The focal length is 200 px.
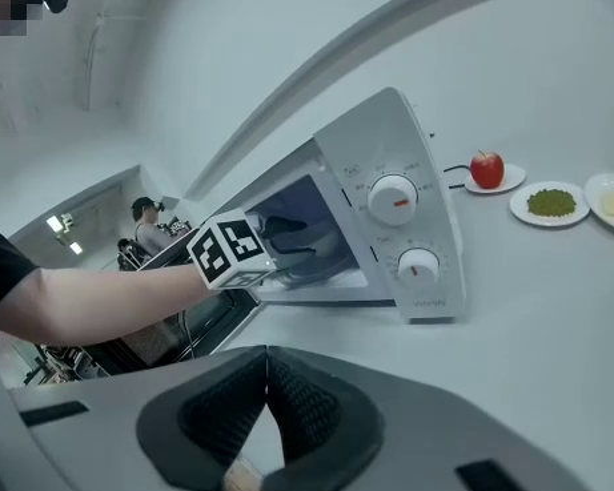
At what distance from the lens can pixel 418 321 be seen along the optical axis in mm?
251

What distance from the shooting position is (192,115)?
4.618 ft

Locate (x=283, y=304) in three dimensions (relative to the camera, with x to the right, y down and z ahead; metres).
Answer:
(-0.054, 0.138, 0.457)

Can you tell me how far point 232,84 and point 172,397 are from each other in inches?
66.28

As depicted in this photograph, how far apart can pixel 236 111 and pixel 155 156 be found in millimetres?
1515

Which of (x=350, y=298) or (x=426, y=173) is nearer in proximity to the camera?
(x=426, y=173)

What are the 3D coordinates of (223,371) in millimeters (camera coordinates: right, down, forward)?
(-34, 54, 72)

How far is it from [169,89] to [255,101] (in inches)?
39.63

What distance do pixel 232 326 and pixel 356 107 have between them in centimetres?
46.9

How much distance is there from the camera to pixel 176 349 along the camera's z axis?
341 mm

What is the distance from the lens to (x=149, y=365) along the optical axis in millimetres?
295

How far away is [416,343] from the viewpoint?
22.5cm

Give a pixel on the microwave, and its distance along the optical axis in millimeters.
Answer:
(408, 236), 185 millimeters

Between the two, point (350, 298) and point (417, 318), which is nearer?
point (417, 318)

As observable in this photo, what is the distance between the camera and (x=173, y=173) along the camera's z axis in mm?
1969

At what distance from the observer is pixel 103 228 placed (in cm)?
324.0

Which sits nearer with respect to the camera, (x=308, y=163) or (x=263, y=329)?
(x=308, y=163)

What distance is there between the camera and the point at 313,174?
9.00 inches
